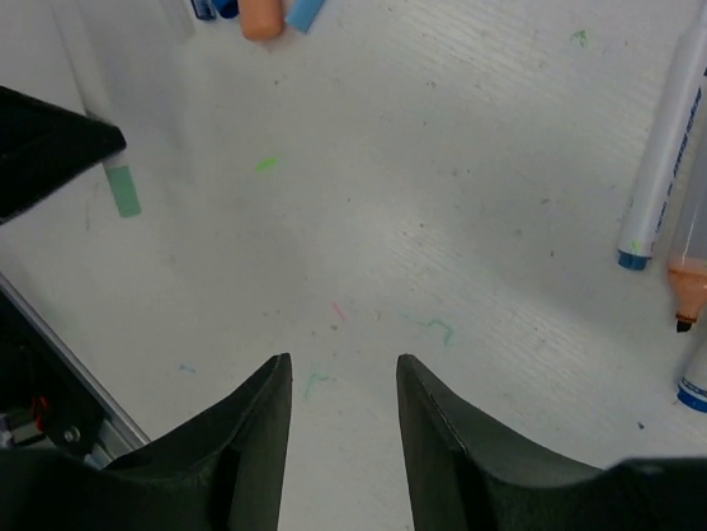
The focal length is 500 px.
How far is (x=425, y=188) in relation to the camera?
9.87 inches

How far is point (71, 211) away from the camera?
396 mm

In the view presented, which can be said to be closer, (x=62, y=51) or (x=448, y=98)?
(x=448, y=98)

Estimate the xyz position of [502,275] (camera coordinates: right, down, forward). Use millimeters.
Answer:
(71, 5, 239)

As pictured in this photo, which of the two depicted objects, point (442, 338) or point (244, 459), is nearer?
point (244, 459)

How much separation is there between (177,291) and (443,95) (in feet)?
0.73

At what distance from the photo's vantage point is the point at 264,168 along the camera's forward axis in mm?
297

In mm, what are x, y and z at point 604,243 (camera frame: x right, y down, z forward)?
(108, -10, 215)

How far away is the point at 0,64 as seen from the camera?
414 millimetres

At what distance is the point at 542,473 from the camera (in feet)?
0.22

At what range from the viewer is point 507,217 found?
23.4 cm

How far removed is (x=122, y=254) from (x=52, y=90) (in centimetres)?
14.3

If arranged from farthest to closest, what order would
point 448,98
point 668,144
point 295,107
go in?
point 295,107 → point 448,98 → point 668,144

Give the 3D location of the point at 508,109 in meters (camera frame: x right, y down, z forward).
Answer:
(0.070, -0.070, 0.226)

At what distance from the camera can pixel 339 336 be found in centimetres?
28.8

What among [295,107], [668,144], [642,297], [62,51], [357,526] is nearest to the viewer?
[668,144]

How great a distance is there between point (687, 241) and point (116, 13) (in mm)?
365

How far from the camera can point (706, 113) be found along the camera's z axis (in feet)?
0.61

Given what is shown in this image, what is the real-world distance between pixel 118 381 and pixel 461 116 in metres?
0.33

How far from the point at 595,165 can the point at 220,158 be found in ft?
0.70

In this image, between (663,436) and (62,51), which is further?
(62,51)

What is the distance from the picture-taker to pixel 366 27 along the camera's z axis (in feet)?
0.83

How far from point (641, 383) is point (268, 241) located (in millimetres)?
208
